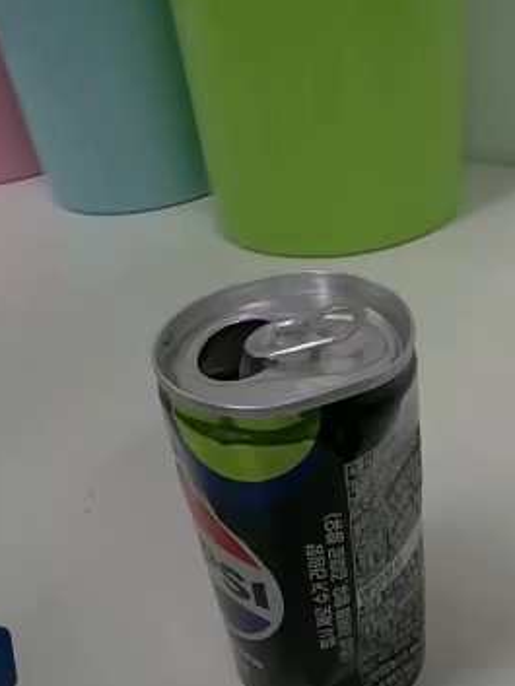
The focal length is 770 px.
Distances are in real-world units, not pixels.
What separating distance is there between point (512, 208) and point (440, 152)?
0.061 meters

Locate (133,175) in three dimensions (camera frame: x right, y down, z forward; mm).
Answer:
(-80, -106, 511)

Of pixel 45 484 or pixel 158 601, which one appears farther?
pixel 45 484

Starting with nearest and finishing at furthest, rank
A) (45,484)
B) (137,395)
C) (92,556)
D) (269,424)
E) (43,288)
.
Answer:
(269,424)
(92,556)
(45,484)
(137,395)
(43,288)

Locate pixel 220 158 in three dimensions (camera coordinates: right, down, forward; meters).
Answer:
(-0.020, -0.100, 0.432)

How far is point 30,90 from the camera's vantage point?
0.505 meters

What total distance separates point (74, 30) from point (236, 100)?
0.426 ft

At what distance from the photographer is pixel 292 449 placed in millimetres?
135

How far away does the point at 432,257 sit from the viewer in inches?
15.97

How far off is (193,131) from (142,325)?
0.175 m

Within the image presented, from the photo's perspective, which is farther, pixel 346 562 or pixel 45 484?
pixel 45 484

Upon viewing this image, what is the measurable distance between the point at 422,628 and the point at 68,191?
42.3 cm

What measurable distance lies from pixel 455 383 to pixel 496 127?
25.9 cm

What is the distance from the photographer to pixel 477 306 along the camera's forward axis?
355mm

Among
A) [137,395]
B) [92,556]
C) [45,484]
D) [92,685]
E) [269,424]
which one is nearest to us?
[269,424]

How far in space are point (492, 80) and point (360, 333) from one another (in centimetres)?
39.2

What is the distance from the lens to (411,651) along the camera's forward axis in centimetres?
18.3

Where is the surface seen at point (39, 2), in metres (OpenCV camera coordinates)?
(-0.124, -0.193, 0.462)

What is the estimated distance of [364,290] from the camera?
6.35 inches

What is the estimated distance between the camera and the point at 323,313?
16.0 centimetres

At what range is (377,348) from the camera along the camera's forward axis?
14.6 cm

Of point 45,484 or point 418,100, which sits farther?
point 418,100

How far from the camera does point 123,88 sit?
1.587 ft
